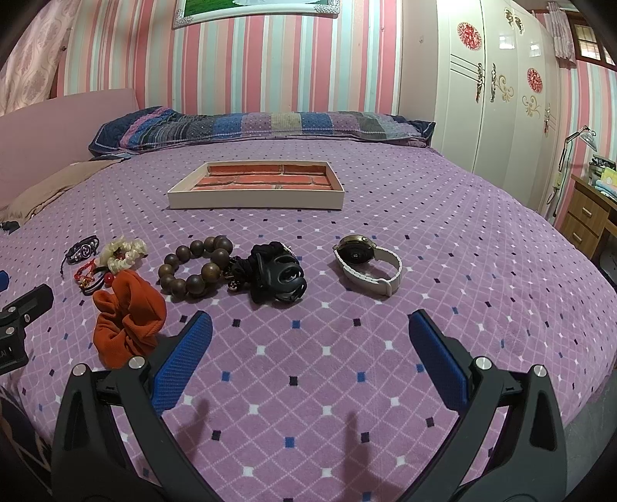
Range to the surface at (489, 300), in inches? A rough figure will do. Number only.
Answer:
8
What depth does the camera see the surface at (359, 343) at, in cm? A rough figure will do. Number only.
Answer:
19
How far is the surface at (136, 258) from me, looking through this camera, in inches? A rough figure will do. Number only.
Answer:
10
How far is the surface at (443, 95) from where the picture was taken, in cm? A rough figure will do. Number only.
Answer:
109
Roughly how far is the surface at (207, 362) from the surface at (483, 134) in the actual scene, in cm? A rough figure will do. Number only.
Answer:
188
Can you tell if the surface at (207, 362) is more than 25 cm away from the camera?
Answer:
no
